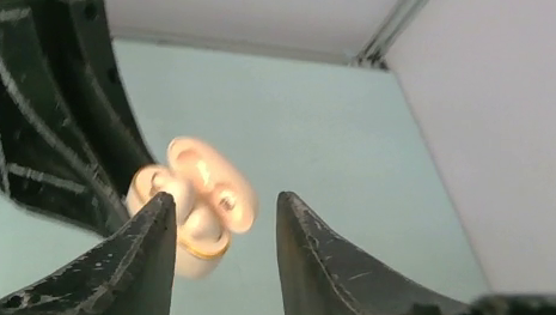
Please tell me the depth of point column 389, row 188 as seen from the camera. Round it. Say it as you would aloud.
Thirty-three inches
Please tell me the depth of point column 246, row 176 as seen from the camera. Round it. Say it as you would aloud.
Twenty-nine inches
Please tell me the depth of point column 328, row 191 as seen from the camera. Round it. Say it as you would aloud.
Thirty-one inches
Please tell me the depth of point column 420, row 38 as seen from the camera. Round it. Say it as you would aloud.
Thirty-seven inches
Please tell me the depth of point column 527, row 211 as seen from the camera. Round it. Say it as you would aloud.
Thirty inches
